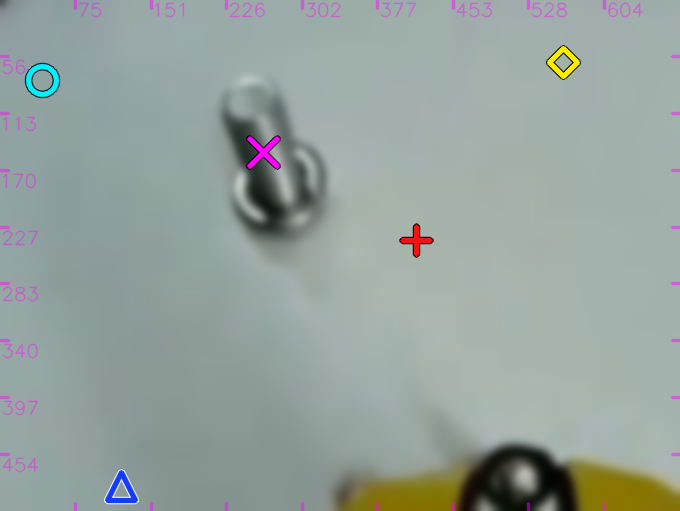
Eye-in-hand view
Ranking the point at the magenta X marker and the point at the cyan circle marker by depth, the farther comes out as the point at the cyan circle marker.
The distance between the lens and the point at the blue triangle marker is 7 inches.
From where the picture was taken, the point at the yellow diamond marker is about 9 inches away.
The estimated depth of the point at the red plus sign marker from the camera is 8 inches.
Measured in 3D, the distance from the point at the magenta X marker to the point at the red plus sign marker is 3 inches.
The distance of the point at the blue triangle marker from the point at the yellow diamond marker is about 11 inches.
